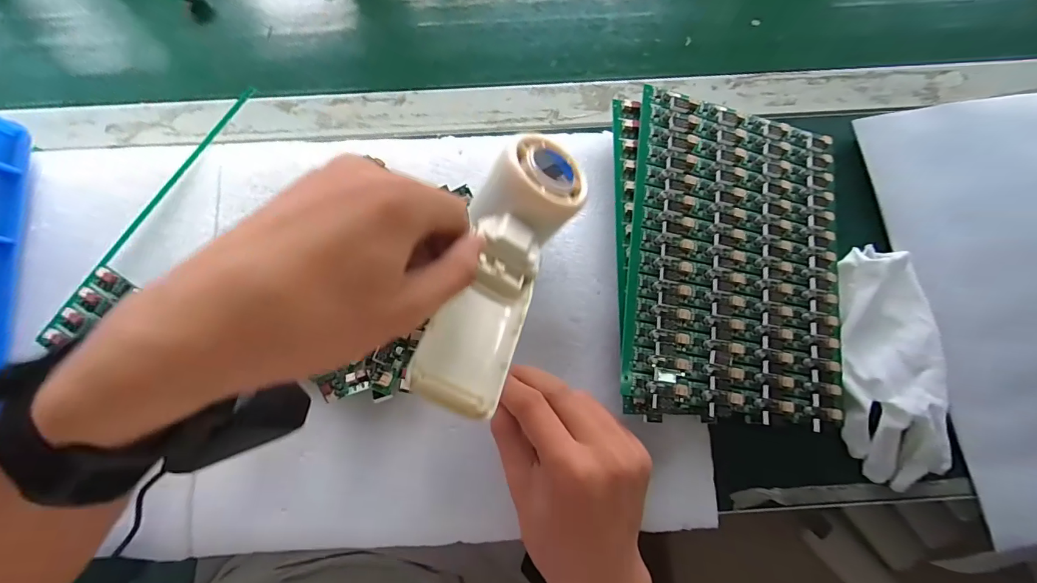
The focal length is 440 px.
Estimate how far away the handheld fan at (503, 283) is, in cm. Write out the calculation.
Endpoints: (553, 140), (440, 406)
Real span ~ 15.0 cm
Apparent span = sqrt((553 - 440)**2 + (406 - 140)**2) = 289 px
Distance from the camera = focal length * real span / apparent span = 440 * 15.0 / 289 = 22.8 cm
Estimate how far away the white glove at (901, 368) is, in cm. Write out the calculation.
Endpoints: (884, 252), (898, 492)
Real span ~ 16.7 cm
Apparent span = sqrt((898 - 884)**2 + (492 - 252)**2) = 240 px
Distance from the camera = focal length * real span / apparent span = 440 * 16.7 / 240 = 30.6 cm
